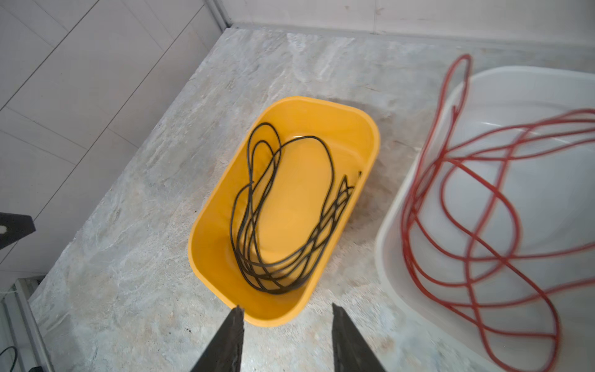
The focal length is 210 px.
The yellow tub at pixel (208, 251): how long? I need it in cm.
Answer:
24.3
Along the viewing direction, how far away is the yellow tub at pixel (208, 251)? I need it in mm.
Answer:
274
